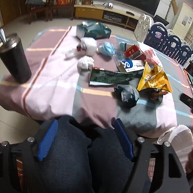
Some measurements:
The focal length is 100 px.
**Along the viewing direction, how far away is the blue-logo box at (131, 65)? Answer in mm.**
about 303 mm

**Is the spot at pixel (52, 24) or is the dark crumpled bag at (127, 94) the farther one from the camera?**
the spot at pixel (52, 24)

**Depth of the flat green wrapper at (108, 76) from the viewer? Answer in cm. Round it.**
about 29 cm

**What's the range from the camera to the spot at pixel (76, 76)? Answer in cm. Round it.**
about 30 cm

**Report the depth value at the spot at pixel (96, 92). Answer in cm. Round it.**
about 28 cm

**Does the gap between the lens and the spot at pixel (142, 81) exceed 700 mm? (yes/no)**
no

